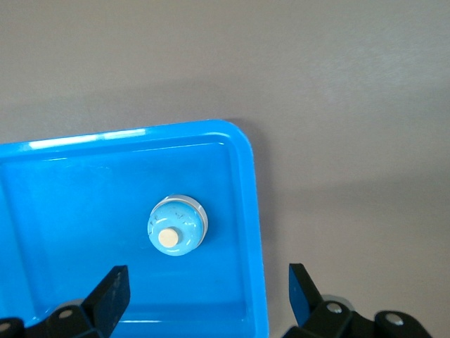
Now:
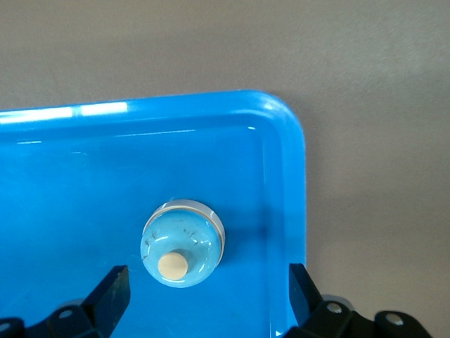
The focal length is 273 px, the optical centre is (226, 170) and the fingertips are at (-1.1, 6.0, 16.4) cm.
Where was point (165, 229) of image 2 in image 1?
[163, 213]
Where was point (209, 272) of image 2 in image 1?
[195, 244]
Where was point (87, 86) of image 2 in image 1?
[111, 119]
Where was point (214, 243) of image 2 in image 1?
[198, 225]
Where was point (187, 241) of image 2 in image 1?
[178, 221]
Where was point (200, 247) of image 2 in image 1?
[187, 225]
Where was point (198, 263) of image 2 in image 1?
[186, 236]
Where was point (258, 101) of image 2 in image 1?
[221, 127]
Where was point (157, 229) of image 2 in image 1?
[158, 214]
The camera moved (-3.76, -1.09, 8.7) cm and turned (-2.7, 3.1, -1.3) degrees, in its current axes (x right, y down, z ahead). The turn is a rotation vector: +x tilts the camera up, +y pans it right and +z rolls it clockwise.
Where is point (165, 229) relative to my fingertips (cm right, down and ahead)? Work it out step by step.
Same point in image 1: (163, 213)
Lens distortion: small
With the camera's turn undone = (163, 213) rotated by (2.7, -3.1, 1.3) degrees = (147, 199)
Parallax in y = 199 − 229 = -30 px
Pixels from centre = 199 − 170 = 29 px
Depth = (focal length × move down − pixels from centre × move ahead) ÷ parallax = (273 × (-1.09) − 29 × 8.7) ÷ (-30) = (-297.57 − 252.3) ÷ (-30) = -549.87 ÷ (-30) = 18.3 cm
Right of the camera = (x − centre x) × depth ÷ focal length = (165 − 226) × 18.3 ÷ 273 = -4.1 cm
Down from the camera = (y − centre y) × depth ÷ focal length = (229 − 170) × 18.3 ÷ 273 = 4.0 cm
From the fingertips = (right, down, depth) − fingertips = (-4.1, 4.0, 18.3) − (-1.1, 6.0, 16.4) = (-3.0, -2.0, 1.9) cm
Between the fingers? no
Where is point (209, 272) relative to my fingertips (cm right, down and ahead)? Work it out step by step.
Same point in image 1: (195, 244)
Lens distortion: small
With the camera's turn undone = (195, 244) rotated by (2.7, -3.1, 1.3) degrees = (179, 230)
Parallax in y = 230 − 272 = -42 px
Pixels from centre = 230 − 170 = 60 px
Depth = (focal length × move down − pixels from centre × move ahead) ÷ parallax = (273 × (-1.09) − 60 × 8.7) ÷ (-42) = (-297.57 − 522) ÷ (-42) = -819.57 ÷ (-42) = 19.5 cm
Right of the camera = (x − centre x) × depth ÷ focal length = (209 − 226) × 19.5 ÷ 273 = -1.2 cm
Down from the camera = (y − centre y) × depth ÷ focal length = (272 − 170) × 19.5 ÷ 273 = 7.3 cm
From the fingertips = (right, down, depth) − fingertips = (-1.2, 7.3, 19.5) − (-1.1, 6.0, 16.4) = (-0.1, 1.3, 3.1) cm
Between the fingers? no
